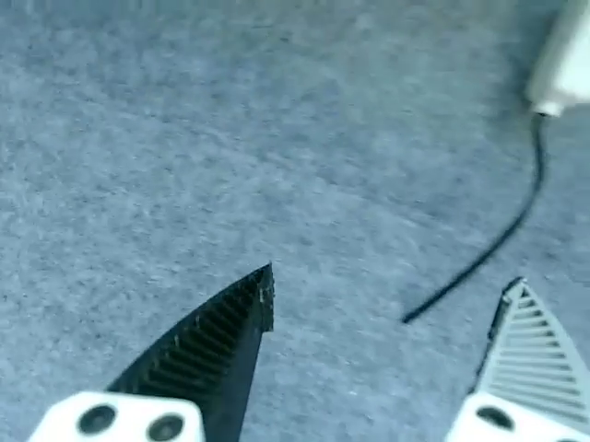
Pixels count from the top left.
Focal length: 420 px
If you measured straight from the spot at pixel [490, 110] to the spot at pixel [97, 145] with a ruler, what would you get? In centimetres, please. About 21 centimetres.
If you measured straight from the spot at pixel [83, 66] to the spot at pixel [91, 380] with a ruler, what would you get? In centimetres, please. About 18 centimetres.
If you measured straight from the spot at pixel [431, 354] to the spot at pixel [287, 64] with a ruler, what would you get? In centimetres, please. About 17 centimetres.
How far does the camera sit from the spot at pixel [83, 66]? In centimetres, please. I'd say 23 centimetres.
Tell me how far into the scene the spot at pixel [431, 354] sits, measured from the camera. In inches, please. It's about 9 inches away.
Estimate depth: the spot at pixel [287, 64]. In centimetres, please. Looks like 21 centimetres.
